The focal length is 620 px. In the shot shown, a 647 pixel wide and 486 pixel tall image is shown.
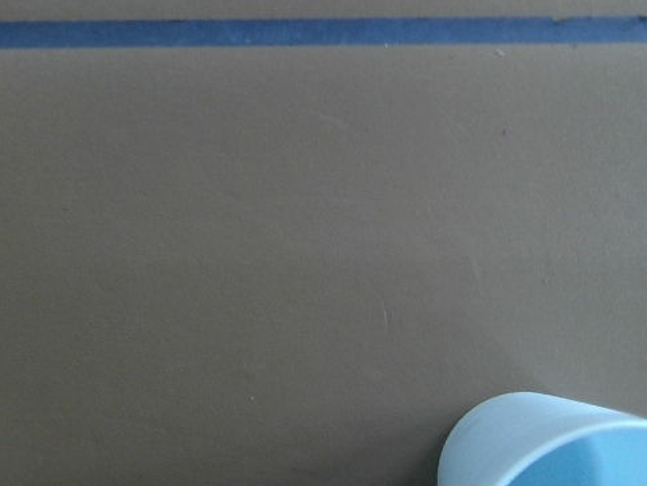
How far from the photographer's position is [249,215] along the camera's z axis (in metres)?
0.22

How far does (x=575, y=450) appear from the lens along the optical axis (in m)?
0.21

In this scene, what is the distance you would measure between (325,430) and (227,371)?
0.127 ft

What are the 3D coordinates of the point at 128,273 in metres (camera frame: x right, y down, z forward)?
(-0.067, 0.010, 0.216)

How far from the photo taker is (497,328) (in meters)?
0.21

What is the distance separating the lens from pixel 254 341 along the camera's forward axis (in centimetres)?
21.3

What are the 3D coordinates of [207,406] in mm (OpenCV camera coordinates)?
(-39, 55, 213)

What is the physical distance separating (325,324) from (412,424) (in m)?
0.04

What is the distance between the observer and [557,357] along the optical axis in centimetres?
21.0

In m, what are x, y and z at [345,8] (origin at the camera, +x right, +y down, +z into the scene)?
(0.008, -0.082, 0.219)

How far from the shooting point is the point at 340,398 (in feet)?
0.69

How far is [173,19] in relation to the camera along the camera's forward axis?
0.22 meters

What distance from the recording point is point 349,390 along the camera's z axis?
211mm

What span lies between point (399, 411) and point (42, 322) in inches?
4.92

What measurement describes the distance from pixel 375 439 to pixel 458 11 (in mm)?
151

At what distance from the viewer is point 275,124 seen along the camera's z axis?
8.56 inches

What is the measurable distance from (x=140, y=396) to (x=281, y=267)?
64 millimetres
